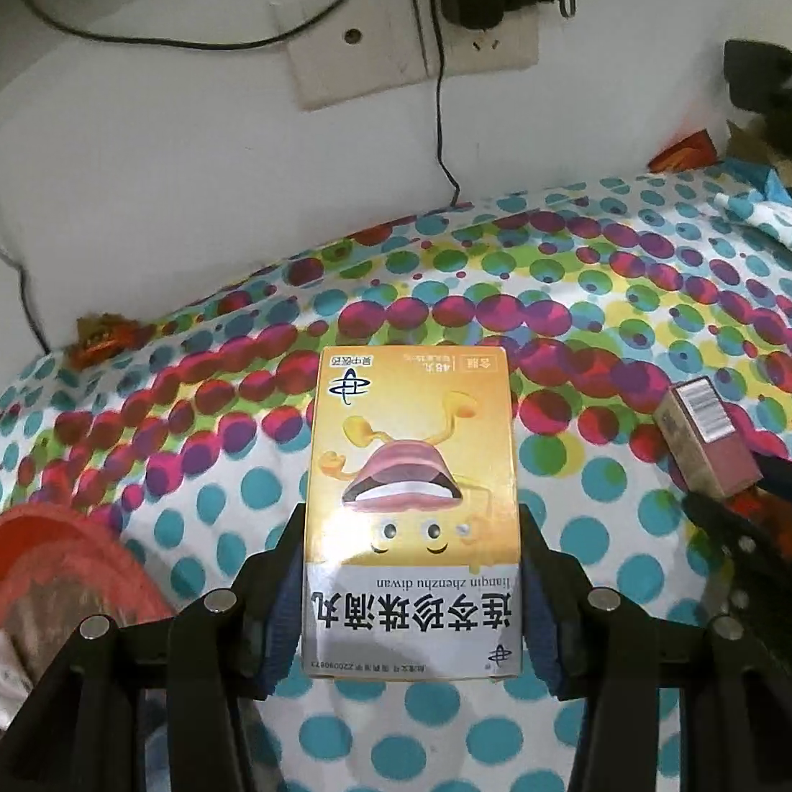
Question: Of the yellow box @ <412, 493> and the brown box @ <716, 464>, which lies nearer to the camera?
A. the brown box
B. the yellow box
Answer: B. the yellow box

